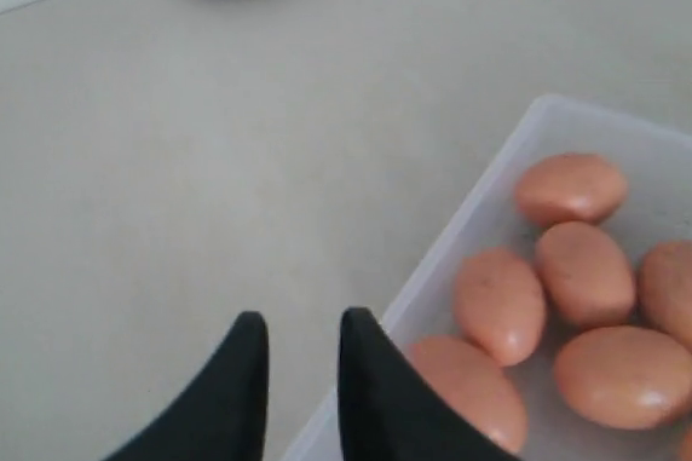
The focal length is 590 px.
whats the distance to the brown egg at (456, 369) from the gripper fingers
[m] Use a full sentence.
The distance from the fingertips to the brown egg at (456, 369) is 0.159 metres.
